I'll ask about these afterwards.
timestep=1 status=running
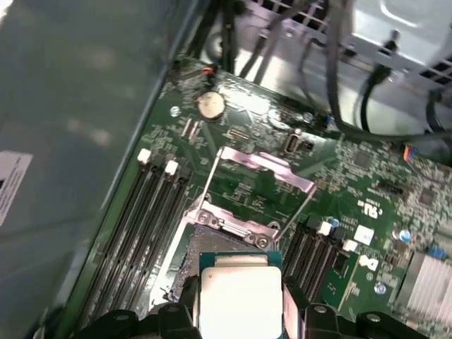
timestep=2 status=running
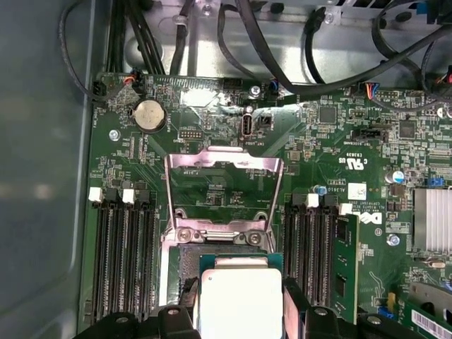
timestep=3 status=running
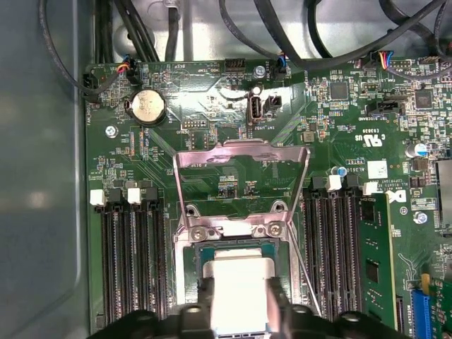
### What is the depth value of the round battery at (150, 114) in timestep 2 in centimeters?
18.6 cm, roughly.

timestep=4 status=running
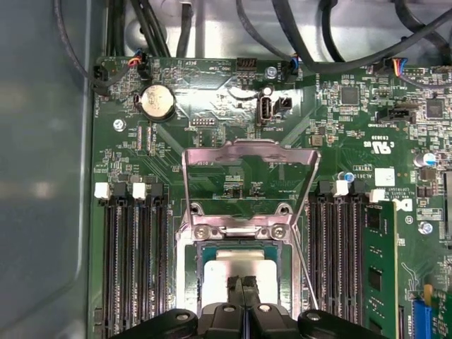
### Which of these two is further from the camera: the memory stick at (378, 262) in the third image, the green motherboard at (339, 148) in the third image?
The green motherboard is more distant.

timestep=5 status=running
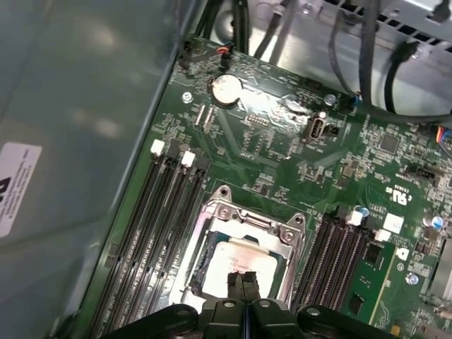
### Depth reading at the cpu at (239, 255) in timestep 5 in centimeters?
It's 18.4 cm away.

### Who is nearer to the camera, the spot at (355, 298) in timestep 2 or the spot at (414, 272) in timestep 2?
The closer one is the spot at (355, 298) in timestep 2.

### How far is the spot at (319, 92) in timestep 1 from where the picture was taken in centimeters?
Roughly 23.0 cm from the viewpoint.

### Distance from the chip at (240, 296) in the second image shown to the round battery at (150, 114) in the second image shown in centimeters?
roughly 12.5 cm

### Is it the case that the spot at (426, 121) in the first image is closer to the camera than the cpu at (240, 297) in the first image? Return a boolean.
False

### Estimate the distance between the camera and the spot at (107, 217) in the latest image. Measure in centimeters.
Roughly 17.9 cm.

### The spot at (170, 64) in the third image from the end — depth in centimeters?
17.8 cm.

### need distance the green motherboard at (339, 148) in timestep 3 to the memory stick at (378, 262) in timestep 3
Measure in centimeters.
Estimated: 7.1 cm.

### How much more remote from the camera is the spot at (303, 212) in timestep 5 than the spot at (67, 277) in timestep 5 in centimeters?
My estimate is 4.2 cm.

